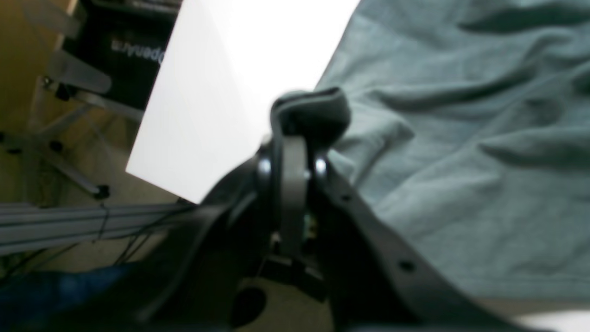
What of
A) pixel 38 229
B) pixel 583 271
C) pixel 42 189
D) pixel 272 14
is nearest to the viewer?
pixel 583 271

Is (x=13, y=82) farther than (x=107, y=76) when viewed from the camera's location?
Yes

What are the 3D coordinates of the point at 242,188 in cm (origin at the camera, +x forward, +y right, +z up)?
(9.1, -1.6, -0.7)

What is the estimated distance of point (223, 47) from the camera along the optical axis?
27.1 cm

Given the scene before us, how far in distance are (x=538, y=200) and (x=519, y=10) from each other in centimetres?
12.6

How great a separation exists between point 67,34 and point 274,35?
969 mm

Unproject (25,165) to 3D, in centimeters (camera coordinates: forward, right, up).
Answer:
(124.4, -119.3, 0.3)

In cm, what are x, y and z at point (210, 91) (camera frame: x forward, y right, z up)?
(27.0, -7.8, 6.9)

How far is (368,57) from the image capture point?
0.753 ft

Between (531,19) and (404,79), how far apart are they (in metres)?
0.086

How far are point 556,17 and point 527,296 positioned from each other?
7.04 inches

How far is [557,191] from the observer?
184 mm

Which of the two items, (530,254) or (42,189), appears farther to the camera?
(42,189)

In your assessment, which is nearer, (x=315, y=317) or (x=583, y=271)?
(x=583, y=271)

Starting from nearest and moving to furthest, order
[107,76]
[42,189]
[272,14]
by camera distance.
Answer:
[272,14] → [107,76] → [42,189]

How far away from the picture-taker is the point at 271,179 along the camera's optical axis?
3.96 inches

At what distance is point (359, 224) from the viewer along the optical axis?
75 millimetres

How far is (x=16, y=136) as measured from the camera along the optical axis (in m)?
1.203

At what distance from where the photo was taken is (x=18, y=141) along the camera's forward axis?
120.8cm

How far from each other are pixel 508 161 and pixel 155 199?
119.6cm

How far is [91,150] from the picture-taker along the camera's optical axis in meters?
1.285

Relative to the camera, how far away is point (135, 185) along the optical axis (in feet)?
3.912

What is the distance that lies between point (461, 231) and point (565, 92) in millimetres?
107
